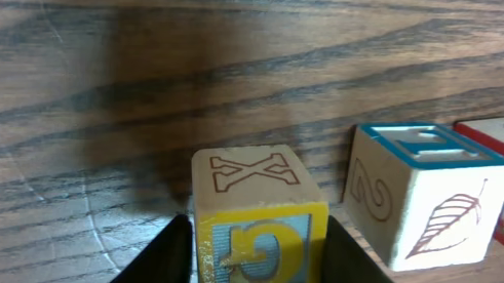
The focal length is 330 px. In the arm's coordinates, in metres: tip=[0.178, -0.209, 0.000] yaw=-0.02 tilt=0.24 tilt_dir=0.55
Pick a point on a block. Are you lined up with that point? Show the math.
Block: at (262, 210)
Spot straight below the gripper: (247, 233)
Gap right in the picture ~ 0.001 m
Gap up in the picture ~ 0.019 m
Picture right, in the arm's axes = (cos(yaw), sin(yaw)) = (cos(-0.02), sin(-0.02)) = (1.000, -0.020)
Picture up, in the arm's axes = (-sin(yaw), cos(yaw)) = (0.020, 1.000)
Move = gap right * picture right + gap up * picture up = 0.001 * (1.000, -0.020) + 0.019 * (0.020, 1.000) = (0.001, 0.019) m
New position = tip + move = (0.178, -0.209) + (0.001, 0.019) = (0.179, -0.190) m
Distance to move = sqrt(0.001**2 + 0.019**2) = 0.019 m
Lined up (within 0.02 m)? 0.019 < 0.02, so yes
